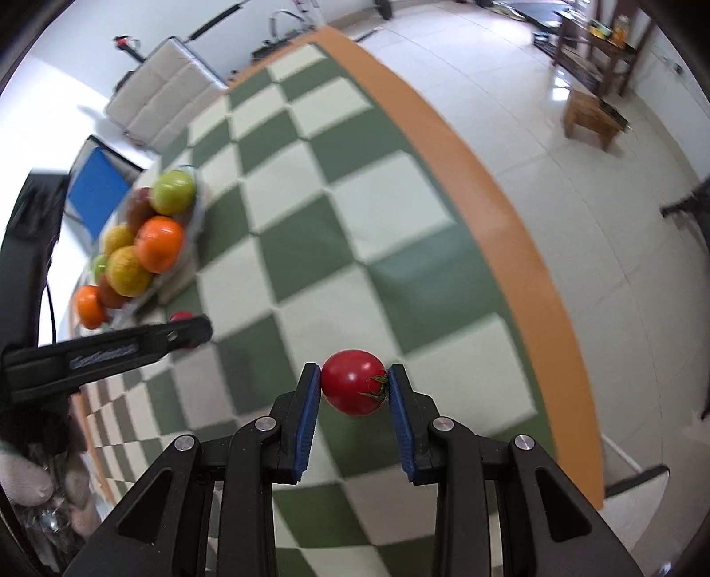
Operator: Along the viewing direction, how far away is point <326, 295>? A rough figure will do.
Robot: That's 21 cm.
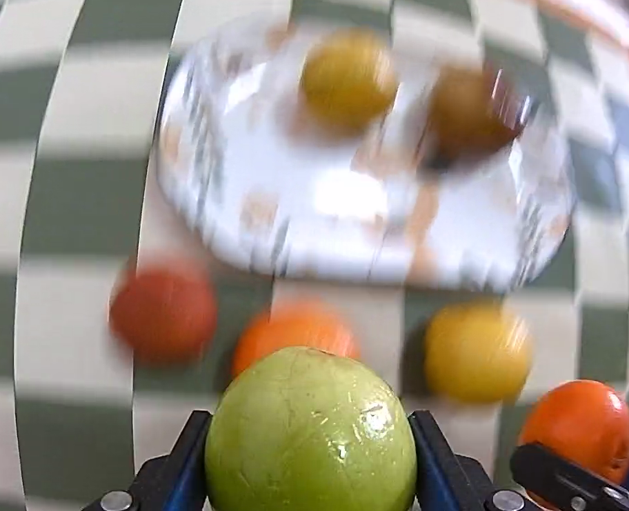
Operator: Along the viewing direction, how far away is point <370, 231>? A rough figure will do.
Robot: That's 25 cm.
